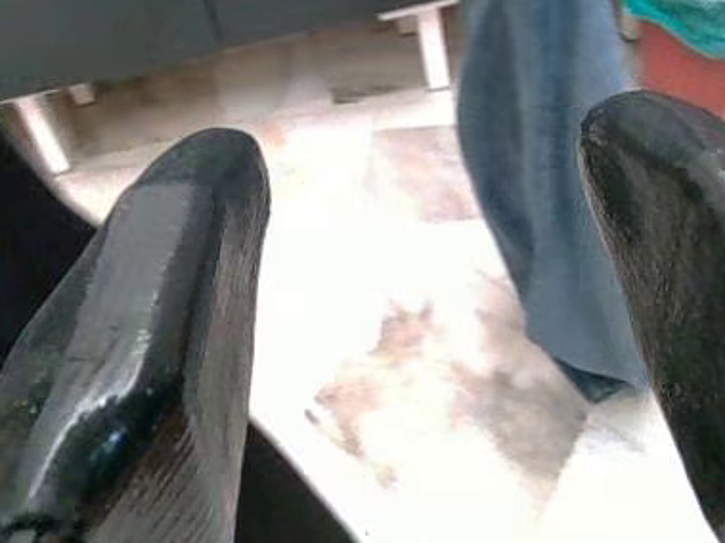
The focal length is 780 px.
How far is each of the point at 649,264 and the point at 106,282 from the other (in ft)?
0.18

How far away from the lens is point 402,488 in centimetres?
91.4

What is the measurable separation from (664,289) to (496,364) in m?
0.94

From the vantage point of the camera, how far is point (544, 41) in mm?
482

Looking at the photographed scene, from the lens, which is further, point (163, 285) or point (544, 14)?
point (544, 14)

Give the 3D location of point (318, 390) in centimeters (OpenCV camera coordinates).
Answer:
(-6.0, 15.3, 103.5)

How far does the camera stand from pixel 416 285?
1120 millimetres

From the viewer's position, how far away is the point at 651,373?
0.09 metres

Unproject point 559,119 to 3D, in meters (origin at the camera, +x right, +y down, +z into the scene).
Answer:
(0.138, -0.108, 0.533)

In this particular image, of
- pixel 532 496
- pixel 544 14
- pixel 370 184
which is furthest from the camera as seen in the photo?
pixel 370 184

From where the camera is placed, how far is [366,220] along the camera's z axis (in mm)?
1236

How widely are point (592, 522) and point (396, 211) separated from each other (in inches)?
22.23

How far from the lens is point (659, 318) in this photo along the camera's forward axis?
0.271 ft

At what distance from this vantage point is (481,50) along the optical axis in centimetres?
71.4

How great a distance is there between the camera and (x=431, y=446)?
37.08 inches

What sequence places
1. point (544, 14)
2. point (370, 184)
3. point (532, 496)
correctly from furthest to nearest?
point (370, 184), point (532, 496), point (544, 14)

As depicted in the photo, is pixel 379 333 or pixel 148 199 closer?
pixel 148 199

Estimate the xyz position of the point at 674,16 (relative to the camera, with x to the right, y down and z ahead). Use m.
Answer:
(0.438, -0.360, 1.046)

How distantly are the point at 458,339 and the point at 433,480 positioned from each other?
0.20 m

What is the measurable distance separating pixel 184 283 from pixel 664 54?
1.19 m

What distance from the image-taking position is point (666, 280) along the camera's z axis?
0.08 meters
